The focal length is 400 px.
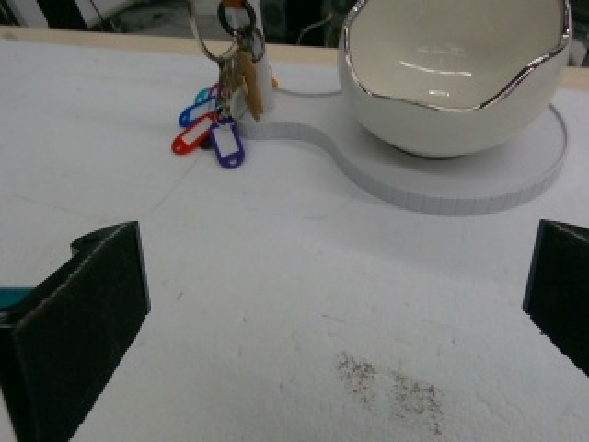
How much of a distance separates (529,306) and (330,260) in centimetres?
15.2

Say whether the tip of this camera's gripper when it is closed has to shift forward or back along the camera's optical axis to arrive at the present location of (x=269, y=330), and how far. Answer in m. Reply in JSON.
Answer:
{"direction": "forward", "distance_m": 0.102}

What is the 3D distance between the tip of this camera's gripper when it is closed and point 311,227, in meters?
0.148

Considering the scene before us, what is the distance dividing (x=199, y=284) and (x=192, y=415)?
0.074m

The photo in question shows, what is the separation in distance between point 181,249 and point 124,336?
18.1cm

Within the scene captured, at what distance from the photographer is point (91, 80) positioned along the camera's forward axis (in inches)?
16.97

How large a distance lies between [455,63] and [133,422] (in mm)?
306

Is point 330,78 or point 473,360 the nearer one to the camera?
point 473,360

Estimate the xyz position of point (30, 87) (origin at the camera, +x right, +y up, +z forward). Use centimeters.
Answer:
(-29.1, 14.7, 43.5)

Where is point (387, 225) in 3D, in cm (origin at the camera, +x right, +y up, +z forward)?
(5.9, -0.3, 25.6)

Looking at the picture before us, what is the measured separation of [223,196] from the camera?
0.945 ft

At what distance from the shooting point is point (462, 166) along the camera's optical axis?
268 millimetres

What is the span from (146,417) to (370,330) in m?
0.118

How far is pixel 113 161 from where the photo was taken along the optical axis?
32.8 cm

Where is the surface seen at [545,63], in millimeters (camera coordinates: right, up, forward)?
(128, 81, 204)

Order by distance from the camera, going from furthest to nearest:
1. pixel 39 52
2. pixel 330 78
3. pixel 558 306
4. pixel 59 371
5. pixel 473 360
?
pixel 39 52 → pixel 330 78 → pixel 473 360 → pixel 558 306 → pixel 59 371

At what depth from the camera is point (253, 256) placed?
24.9cm

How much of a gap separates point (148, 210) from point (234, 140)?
3.37 inches

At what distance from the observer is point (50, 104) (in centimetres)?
40.4

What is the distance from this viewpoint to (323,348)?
205mm

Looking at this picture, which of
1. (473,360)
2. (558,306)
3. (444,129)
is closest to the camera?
(558,306)

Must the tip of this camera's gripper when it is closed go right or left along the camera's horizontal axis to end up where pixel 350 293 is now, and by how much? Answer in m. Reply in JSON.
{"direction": "right", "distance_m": 0.023}

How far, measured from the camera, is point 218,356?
0.678 feet

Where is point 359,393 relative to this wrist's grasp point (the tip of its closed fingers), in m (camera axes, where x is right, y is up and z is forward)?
(0.022, -0.075, 0.076)

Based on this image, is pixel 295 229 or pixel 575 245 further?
pixel 295 229

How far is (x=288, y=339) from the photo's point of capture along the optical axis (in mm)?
209

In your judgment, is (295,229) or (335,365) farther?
(295,229)
